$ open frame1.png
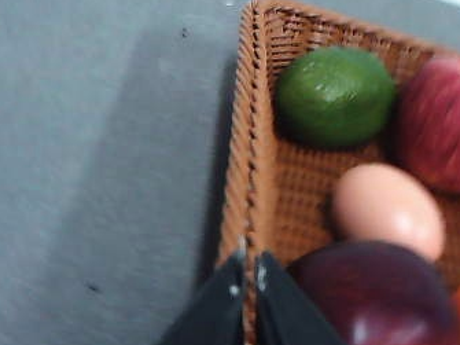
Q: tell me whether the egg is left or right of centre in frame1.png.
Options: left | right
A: right
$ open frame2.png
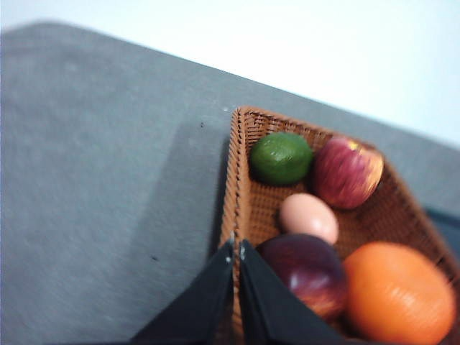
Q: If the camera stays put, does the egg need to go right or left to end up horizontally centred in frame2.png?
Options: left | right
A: left
